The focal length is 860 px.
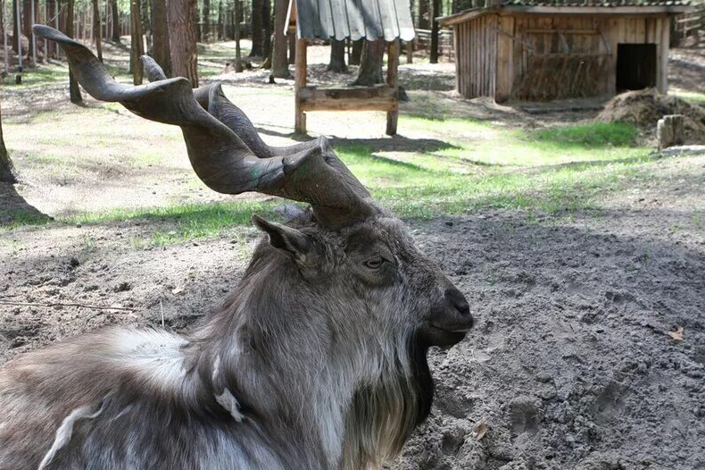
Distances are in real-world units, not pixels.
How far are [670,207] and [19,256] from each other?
198 inches

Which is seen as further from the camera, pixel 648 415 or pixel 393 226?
pixel 648 415

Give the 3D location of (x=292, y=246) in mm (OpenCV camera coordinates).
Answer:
(-210, 39, 2991)

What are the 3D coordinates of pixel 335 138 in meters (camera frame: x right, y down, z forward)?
(-0.38, -2.19, 19.40)

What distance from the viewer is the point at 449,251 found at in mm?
5766

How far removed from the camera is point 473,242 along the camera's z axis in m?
5.99

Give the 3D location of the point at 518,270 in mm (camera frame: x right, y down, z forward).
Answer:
(1040, 220, 5443)

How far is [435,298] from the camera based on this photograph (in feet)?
10.4

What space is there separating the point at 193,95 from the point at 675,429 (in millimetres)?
2807

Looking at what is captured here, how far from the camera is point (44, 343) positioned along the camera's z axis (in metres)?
4.76

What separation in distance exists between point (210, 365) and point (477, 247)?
10.5 ft

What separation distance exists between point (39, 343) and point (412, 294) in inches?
101

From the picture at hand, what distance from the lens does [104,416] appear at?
2.87 m

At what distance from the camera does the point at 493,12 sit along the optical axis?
86.8 ft

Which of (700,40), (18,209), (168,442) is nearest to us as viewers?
(168,442)

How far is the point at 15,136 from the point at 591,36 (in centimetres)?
1794

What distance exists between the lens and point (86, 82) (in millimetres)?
3090

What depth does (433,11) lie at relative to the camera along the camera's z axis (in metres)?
46.8

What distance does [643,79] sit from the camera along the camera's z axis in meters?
29.0

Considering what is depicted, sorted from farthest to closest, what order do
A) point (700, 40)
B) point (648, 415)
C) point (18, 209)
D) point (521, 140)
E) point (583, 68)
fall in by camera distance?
1. point (700, 40)
2. point (583, 68)
3. point (521, 140)
4. point (18, 209)
5. point (648, 415)

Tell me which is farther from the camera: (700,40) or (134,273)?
(700,40)

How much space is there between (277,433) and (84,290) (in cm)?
290
